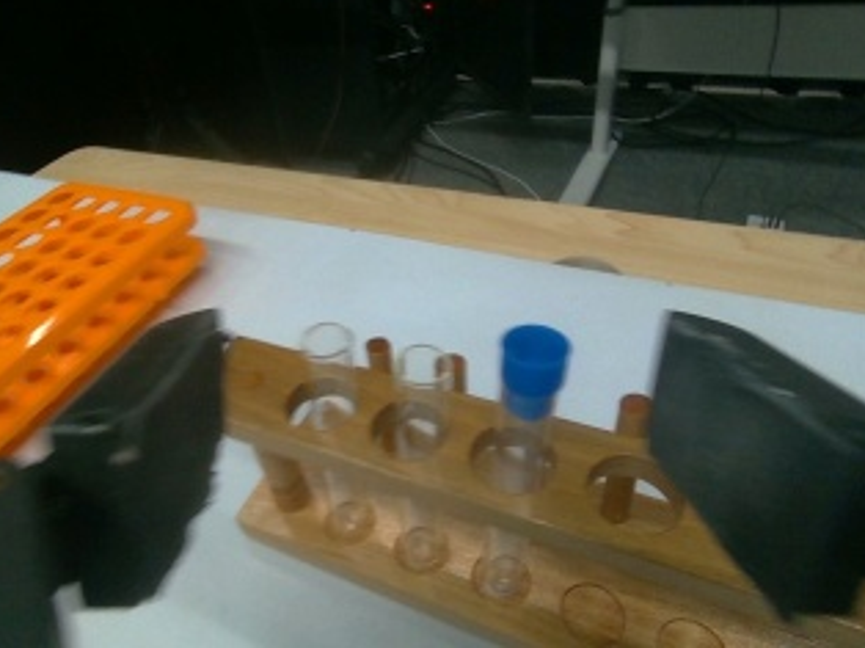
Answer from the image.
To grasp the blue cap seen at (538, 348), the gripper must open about 0.014 meters.
